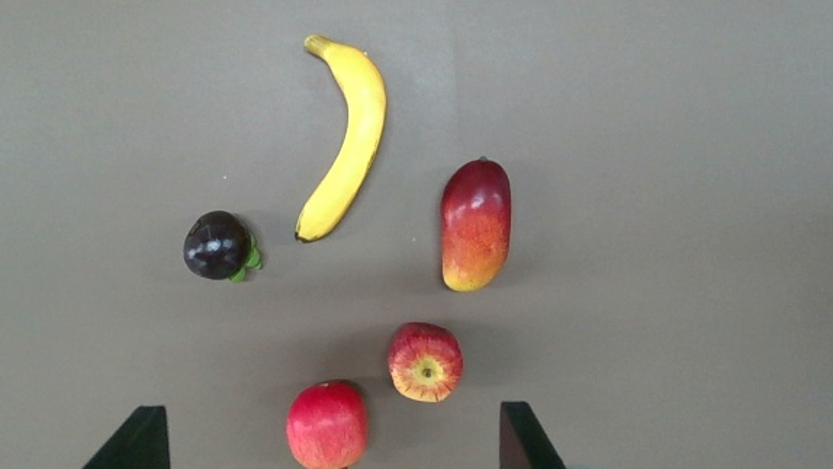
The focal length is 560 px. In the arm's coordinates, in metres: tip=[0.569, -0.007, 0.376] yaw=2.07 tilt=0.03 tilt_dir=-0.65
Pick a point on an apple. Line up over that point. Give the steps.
Apple: at (424, 356)
Going straight down, the gripper lands at: (372, 228)
Offset right in the picture ~ 0.046 m
Offset up in the picture ~ -0.104 m
Picture right, in the arm's axes = (cos(yaw), sin(yaw)) = (cos(2.07), sin(2.07)) = (-0.479, 0.878)
Picture up, in the arm's axes = (-sin(yaw), cos(yaw)) = (-0.878, -0.479)
Move = offset right * picture right + offset up * picture up = 0.046 * (-0.479, 0.878) + (-0.104) * (-0.878, -0.479) = (0.069, 0.090) m
Goal = tip + move = (0.569, -0.007) + (0.069, 0.090) = (0.638, 0.083) m
Distance to move = sqrt(0.069**2 + 0.090**2) = 0.113 m
Lined up already (within 0.02 m)? 0.113 >= 0.02, so no
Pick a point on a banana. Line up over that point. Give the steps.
Banana: at (360, 82)
Going straight down, the gripper lands at: (372, 228)
Offset right in the picture ~ -0.007 m
Offset up in the picture ~ 0.137 m
Picture right, in the arm's axes = (cos(yaw), sin(yaw)) = (cos(2.07), sin(2.07)) = (-0.479, 0.878)
Picture up, in the arm's axes = (-sin(yaw), cos(yaw)) = (-0.878, -0.479)
Move = offset right * picture right + offset up * picture up = -0.007 * (-0.479, 0.878) + 0.137 * (-0.878, -0.479) = (-0.117, -0.072) m
Goal = tip + move = (0.569, -0.007) + (-0.117, -0.072) = (0.452, -0.079) m
Distance to move = sqrt((-0.117)**2 + (-0.072)**2) = 0.137 m
Lined up already (within 0.02 m)? 0.137 >= 0.02, so no
